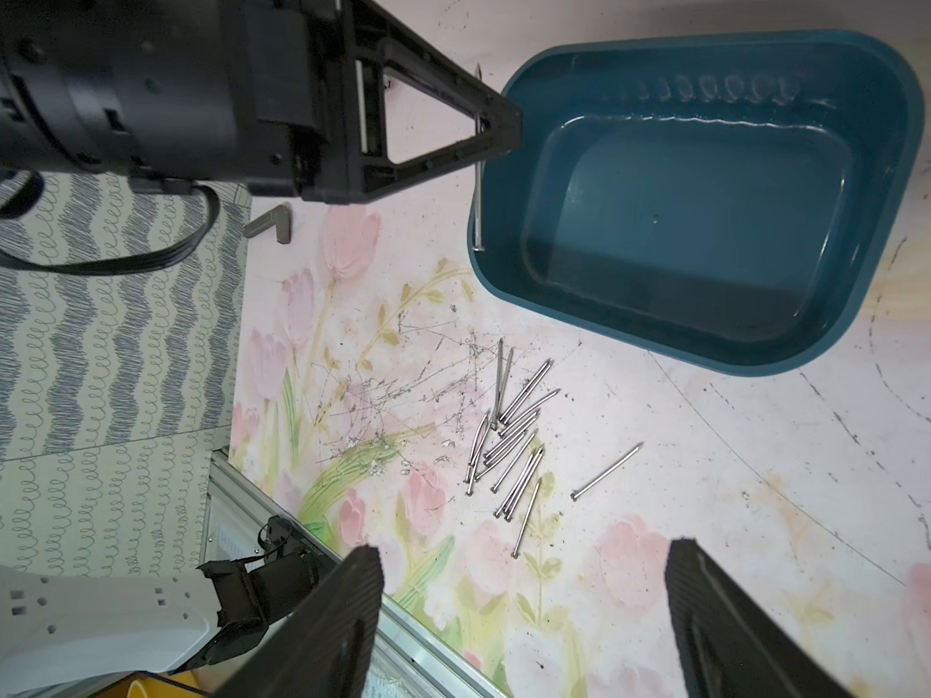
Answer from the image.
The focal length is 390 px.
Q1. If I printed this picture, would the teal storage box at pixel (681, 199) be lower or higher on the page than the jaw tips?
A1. The teal storage box at pixel (681, 199) is higher in the picture.

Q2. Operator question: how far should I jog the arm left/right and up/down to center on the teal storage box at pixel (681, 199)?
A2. Move the gripper 114 mm to the right and 47 mm up.

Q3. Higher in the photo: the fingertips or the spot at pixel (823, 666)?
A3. The fingertips are higher in the photo.

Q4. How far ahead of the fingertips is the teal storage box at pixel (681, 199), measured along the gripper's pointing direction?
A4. The teal storage box at pixel (681, 199) is 234 mm ahead.

